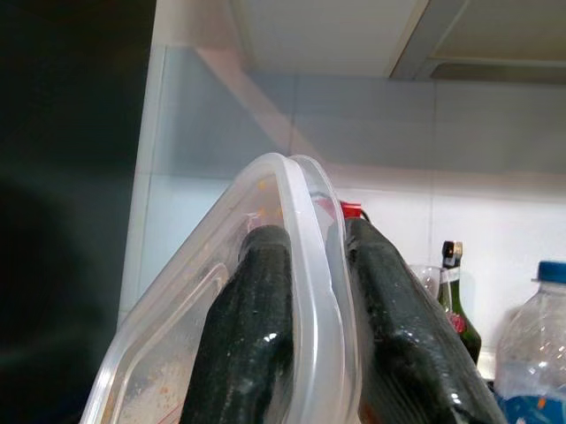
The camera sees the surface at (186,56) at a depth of 0.747 m.
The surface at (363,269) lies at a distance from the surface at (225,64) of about 0.752 m.
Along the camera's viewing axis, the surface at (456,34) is 0.569 m out.
